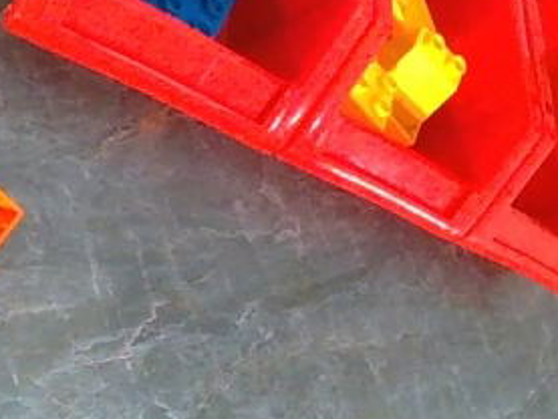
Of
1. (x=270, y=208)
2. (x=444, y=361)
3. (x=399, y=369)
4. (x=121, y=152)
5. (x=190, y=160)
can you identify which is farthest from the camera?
(x=444, y=361)

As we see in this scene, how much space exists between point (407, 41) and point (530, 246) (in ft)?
0.421

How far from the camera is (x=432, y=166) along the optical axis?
0.362 metres

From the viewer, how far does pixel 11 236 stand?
0.836 ft

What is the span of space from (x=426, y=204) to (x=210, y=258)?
11.2cm

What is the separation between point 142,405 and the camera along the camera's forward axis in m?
0.274

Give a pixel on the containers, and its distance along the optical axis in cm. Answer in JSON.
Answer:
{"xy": [276, 99], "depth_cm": 30.3}

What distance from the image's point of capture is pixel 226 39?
351 millimetres

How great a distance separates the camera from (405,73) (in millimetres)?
371

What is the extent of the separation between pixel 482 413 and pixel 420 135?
0.144 metres

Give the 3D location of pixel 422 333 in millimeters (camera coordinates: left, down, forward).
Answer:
(-69, 60, 399)

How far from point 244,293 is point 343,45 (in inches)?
4.16

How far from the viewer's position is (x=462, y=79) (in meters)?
0.409

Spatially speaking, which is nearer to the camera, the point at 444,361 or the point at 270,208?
the point at 270,208

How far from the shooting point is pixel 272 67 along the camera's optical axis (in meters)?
0.320

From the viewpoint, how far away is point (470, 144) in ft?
1.289

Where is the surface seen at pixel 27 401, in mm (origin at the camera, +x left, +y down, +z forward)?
(78, 59, 245)

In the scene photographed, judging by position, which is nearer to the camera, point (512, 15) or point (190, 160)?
point (190, 160)
